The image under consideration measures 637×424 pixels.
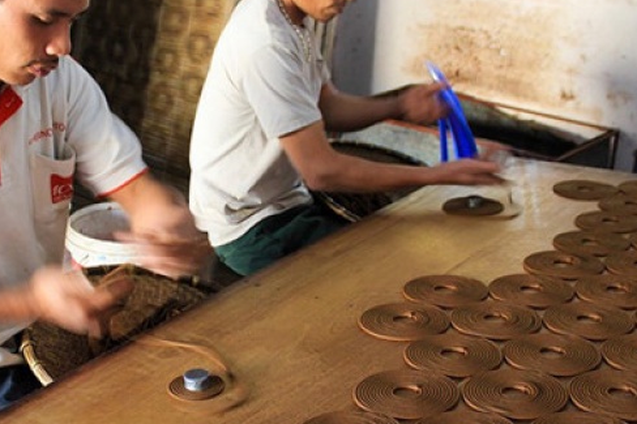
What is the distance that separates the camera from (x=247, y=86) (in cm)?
258

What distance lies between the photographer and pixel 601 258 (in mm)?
2246

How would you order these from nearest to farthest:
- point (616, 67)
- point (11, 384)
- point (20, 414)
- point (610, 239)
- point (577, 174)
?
point (20, 414)
point (11, 384)
point (610, 239)
point (577, 174)
point (616, 67)

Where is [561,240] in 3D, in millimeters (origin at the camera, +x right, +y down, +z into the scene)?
(557, 66, 2328)

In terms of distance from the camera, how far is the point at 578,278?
7.04 feet

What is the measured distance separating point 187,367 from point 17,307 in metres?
0.31

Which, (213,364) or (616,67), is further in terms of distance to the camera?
(616,67)

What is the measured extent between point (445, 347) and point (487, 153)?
1.18m

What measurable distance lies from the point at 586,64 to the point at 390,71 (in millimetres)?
881

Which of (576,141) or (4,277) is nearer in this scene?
(4,277)

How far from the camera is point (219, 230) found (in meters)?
2.79

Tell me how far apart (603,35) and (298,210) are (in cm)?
171

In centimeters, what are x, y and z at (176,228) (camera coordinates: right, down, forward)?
(-30, 4, 210)

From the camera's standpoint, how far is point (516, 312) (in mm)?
1971

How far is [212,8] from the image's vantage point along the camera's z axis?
3.99 m

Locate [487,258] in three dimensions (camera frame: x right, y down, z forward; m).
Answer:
(0.37, 0.10, 2.24)

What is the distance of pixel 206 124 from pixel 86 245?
0.69 metres

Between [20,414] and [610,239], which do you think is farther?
[610,239]

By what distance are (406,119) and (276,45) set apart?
1.93ft

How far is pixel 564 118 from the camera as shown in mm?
4044

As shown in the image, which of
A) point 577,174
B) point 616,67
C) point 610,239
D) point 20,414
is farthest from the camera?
point 616,67

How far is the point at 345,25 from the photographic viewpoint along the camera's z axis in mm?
4526

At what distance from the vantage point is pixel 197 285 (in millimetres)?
2453
